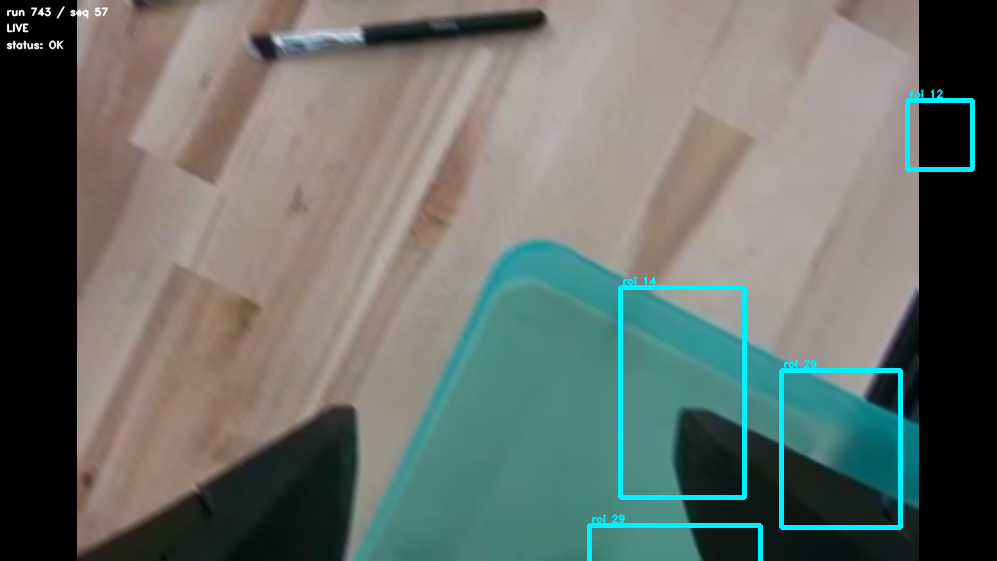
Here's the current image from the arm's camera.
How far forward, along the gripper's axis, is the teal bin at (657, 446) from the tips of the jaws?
Approximately 17.9 centimeters

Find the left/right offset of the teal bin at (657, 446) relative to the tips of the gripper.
8.5 centimeters to the right

